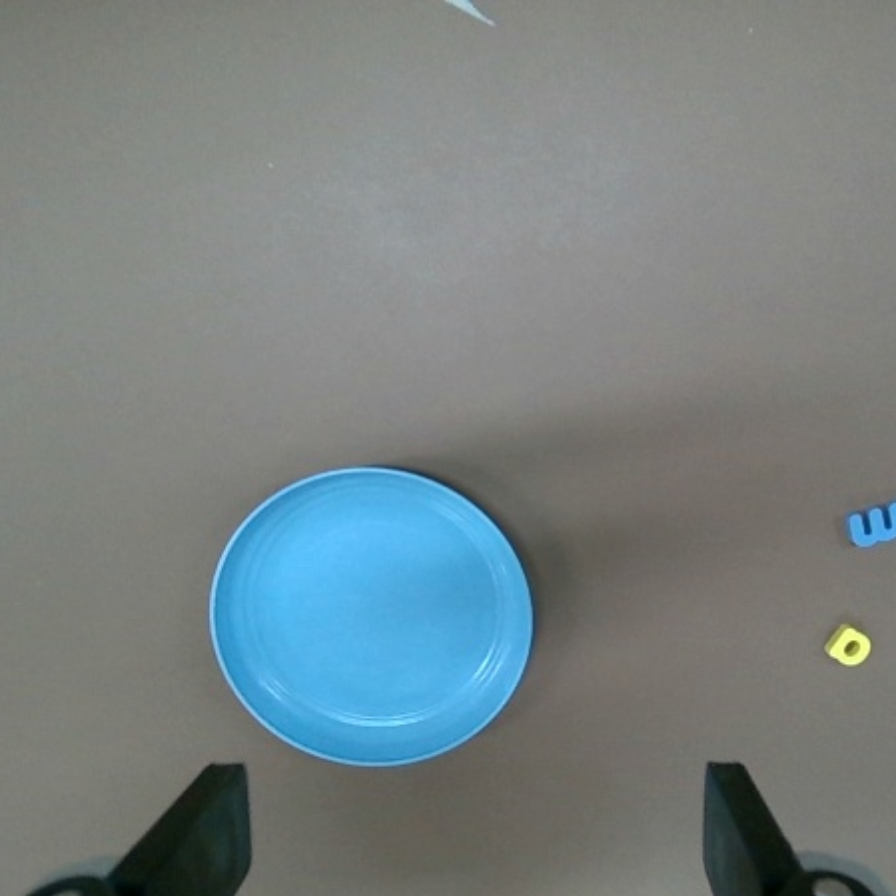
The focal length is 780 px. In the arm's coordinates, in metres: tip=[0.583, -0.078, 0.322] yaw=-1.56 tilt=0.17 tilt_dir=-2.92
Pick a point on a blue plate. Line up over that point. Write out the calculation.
Blue plate: at (374, 617)
Where the gripper would land: (491, 456)
Offset right in the picture ≈ -0.078 m
Offset up in the picture ≈ -0.102 m
Picture right, in the arm's axes = (cos(yaw), sin(yaw)) = (cos(-1.56), sin(-1.56)) = (0.011, -1.000)
Picture up, in the arm's axes = (-sin(yaw), cos(yaw)) = (1.000, 0.011)
Move = offset right × picture right + offset up × picture up = -0.078 × (0.011, -1.000) + (-0.102) × (1.000, 0.011) = (-0.103, 0.077) m
New position = tip + move = (0.583, -0.078) + (-0.103, 0.077) = (0.480, -0.001) m
Distance to move = √((-0.103)² + 0.077²) = 0.129 m
Lined up before moving (within 0.02 m)? 0.129 ≥ 0.02, so no
